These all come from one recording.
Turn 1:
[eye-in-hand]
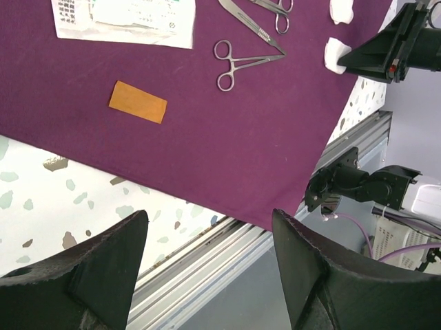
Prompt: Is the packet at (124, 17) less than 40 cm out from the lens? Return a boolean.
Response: true

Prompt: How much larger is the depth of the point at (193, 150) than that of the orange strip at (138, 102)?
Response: My estimate is 6.0 cm.

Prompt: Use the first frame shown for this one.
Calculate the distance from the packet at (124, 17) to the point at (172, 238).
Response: approx 24.7 cm

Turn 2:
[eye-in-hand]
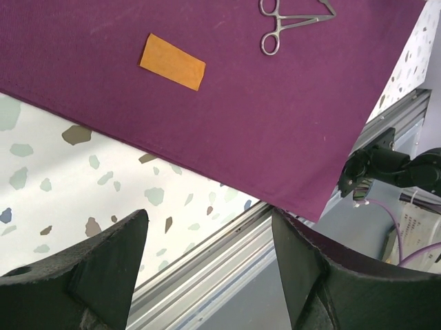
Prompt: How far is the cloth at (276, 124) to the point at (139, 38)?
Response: Around 18.1 cm, point to point.

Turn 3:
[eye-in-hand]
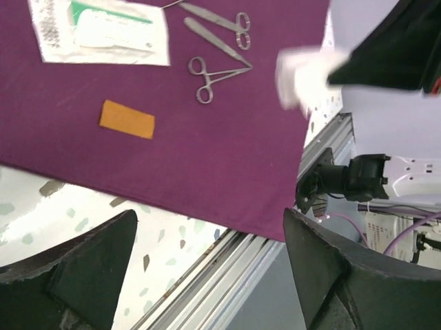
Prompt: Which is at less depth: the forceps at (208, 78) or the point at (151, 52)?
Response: Pretty sure it's the point at (151, 52).

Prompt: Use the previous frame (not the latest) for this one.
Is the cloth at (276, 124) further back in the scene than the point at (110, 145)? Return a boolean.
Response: true

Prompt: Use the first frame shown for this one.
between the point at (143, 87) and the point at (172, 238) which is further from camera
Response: The more distant is the point at (172, 238).

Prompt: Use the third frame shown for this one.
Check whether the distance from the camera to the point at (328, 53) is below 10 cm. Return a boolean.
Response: false

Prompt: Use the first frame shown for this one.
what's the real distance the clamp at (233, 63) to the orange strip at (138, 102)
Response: Roughly 12.8 cm.

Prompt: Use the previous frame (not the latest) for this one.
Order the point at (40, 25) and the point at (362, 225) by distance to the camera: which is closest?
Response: The point at (40, 25) is the nearer one.

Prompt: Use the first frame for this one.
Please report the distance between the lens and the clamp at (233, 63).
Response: 32.2 cm or so.

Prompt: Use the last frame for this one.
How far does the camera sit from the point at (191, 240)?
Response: Looks like 33.8 cm.

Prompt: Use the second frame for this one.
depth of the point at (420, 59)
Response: It's about 55.6 cm away.

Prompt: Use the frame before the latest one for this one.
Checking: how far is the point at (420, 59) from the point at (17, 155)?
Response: I get 70.1 cm.

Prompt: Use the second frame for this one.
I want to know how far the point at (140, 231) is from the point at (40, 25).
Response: About 13.4 cm apart.

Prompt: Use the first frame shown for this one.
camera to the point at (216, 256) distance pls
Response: Estimated at 40.7 cm.

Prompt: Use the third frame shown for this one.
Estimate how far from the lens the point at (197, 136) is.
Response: Estimated at 33.5 cm.

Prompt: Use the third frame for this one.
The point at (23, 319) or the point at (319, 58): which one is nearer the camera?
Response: The closer one is the point at (23, 319).

